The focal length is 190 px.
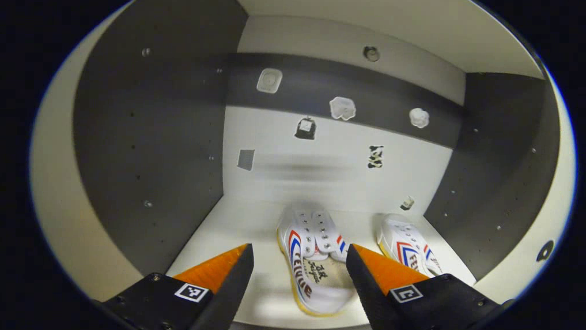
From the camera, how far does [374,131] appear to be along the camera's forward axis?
0.297 meters

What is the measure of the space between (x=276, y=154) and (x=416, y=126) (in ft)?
0.900

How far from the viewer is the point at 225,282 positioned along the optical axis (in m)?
0.081

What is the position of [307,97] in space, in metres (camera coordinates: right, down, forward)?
(0.022, -0.123, 0.275)

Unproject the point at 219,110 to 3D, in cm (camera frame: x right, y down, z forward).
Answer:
(-11.7, -9.7, 26.2)

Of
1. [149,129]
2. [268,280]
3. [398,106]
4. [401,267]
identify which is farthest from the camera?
[398,106]

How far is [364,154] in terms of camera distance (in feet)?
1.040

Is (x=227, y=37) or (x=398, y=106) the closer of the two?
(x=227, y=37)

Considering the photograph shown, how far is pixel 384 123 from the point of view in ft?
0.950

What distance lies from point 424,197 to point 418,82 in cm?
29.9

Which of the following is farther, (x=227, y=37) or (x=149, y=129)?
(x=227, y=37)

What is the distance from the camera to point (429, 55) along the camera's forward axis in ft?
0.710

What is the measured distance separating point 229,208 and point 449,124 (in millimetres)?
489

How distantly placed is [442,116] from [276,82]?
33.5cm

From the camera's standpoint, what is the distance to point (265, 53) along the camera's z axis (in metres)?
0.242

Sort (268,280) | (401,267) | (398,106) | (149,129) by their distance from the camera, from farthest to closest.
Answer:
(398,106), (268,280), (149,129), (401,267)

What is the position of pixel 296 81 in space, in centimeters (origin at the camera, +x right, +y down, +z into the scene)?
(0.4, -15.0, 26.4)

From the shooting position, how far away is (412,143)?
0.302m

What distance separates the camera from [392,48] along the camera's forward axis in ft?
0.732

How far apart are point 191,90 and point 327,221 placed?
0.278 metres

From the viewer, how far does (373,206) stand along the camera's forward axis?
36.8 cm

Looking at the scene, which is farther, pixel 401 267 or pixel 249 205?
pixel 249 205

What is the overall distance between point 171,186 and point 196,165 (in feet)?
0.201
